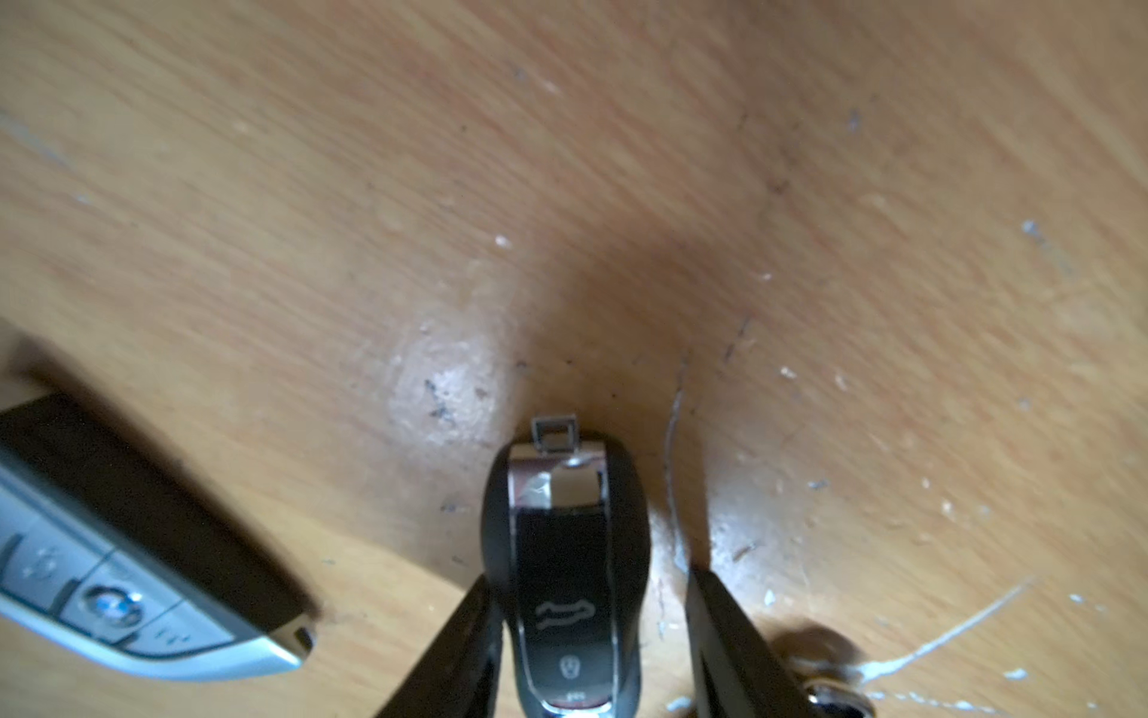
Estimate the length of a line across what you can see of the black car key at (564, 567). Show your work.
Actual size: about 3.1 cm
Edge pixels: (485, 567), (648, 567)
Apparent size = 648 - 485 = 163 px
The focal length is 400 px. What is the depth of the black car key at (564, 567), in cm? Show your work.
Distance = focal length * actual size / apparent size = 400 * 3.1 / 163 = 7.6 cm
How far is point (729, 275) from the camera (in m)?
0.070
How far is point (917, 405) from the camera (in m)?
0.078
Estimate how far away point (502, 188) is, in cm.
6.6
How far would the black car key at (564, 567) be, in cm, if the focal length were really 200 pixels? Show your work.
Distance = focal length * actual size / apparent size = 200 * 3.1 / 163 = 3.8 cm
